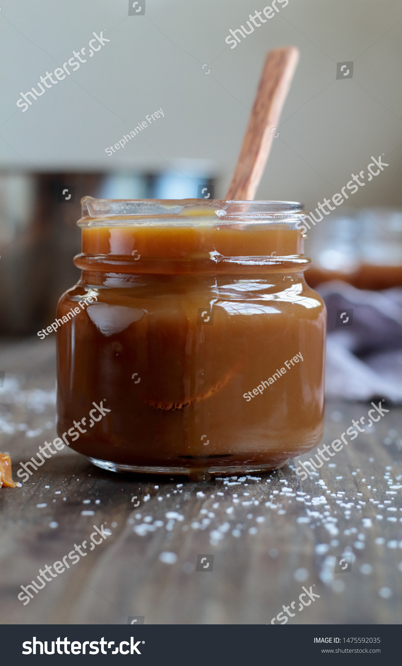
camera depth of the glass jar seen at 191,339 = 26.3cm
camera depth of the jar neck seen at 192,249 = 26.8cm
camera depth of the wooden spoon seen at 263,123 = 29.3cm
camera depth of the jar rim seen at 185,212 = 27.0cm
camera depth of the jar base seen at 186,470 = 27.2cm
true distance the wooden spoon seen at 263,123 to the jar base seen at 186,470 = 10.3cm
